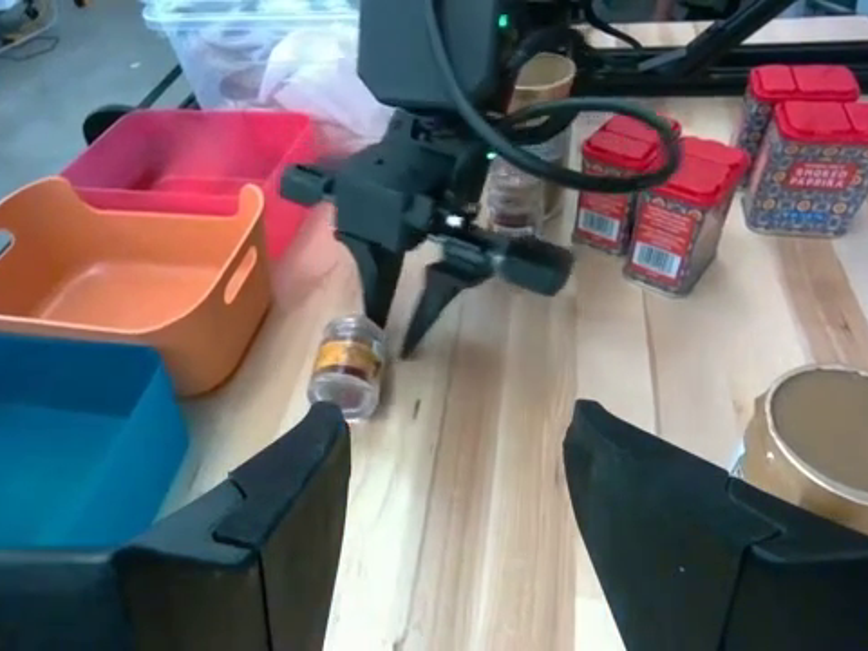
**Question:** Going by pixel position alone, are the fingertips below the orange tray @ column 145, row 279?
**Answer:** yes

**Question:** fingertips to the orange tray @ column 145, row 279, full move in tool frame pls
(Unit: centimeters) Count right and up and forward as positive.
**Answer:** [-21.4, -6.4, 35.4]

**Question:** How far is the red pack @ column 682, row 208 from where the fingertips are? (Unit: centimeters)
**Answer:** 30.9

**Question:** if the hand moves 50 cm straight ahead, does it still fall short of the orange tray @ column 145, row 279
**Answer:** no

